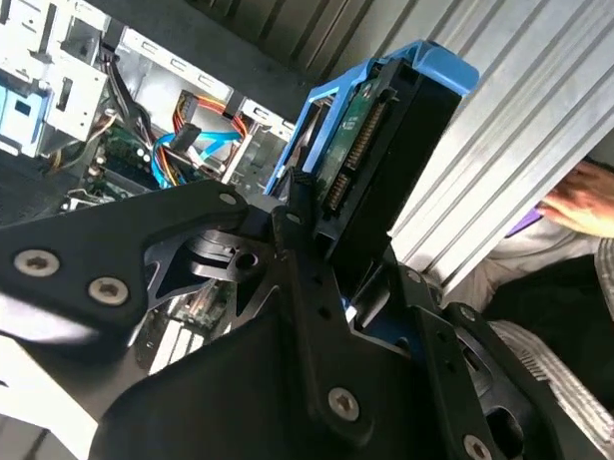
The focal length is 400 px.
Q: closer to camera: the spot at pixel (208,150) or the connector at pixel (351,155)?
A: the connector at pixel (351,155)
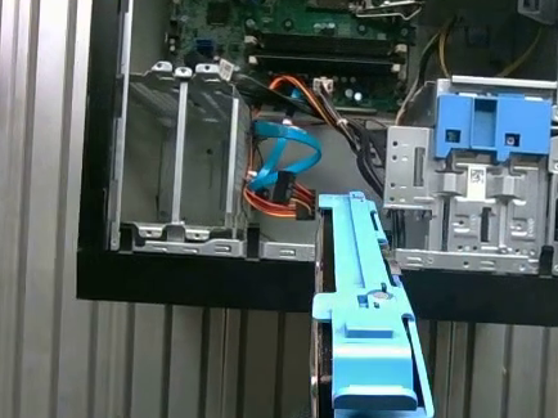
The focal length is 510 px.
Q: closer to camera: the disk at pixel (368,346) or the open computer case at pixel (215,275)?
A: the disk
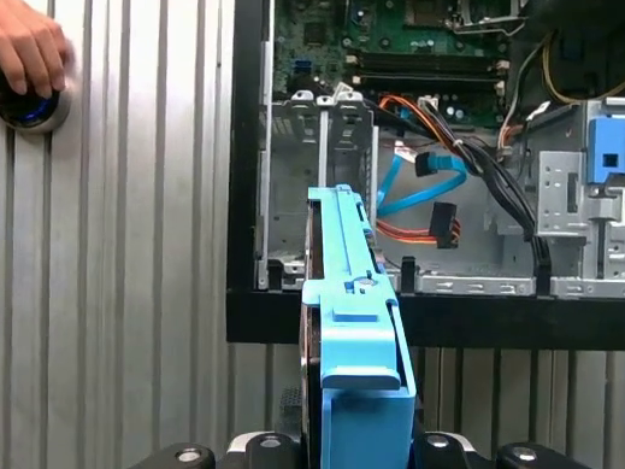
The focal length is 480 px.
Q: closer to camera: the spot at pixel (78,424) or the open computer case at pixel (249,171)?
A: the open computer case at pixel (249,171)
